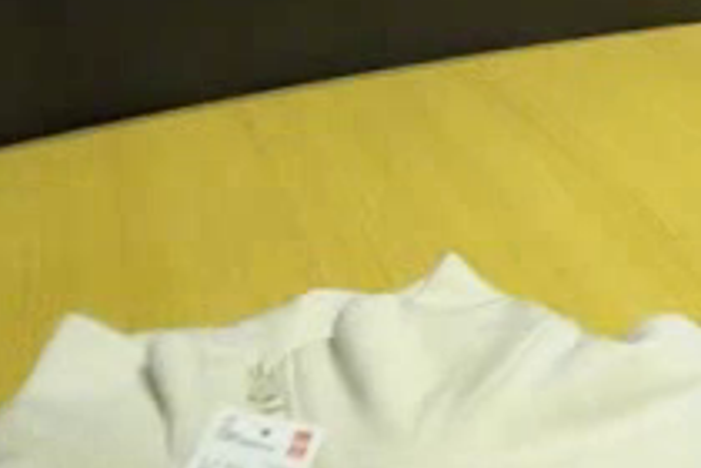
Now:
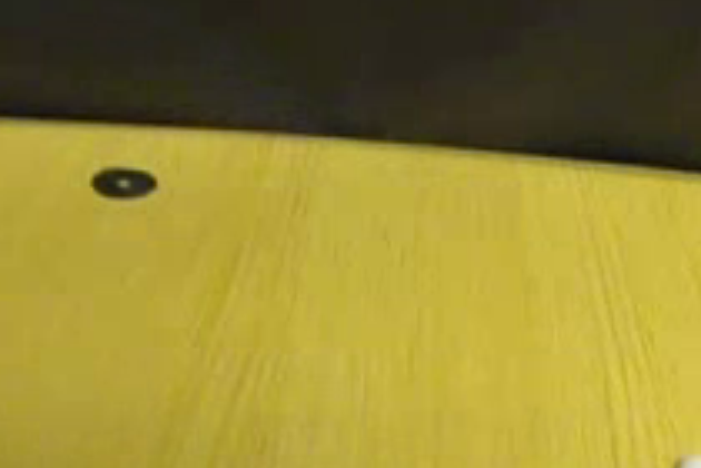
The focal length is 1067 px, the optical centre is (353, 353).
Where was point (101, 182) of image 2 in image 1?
out of view
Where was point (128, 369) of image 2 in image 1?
out of view
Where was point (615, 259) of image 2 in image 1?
[55, 205]
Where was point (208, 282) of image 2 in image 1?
out of view
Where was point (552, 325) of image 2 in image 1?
out of view
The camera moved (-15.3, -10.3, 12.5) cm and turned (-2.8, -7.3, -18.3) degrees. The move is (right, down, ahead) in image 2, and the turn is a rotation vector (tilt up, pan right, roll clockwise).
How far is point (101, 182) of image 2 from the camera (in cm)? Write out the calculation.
In image 1: out of view, so can't triangulate
Estimated depth: about 44.2 cm
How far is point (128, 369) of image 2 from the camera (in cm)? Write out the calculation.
In image 1: out of view, so can't triangulate
Estimated depth: about 34.9 cm
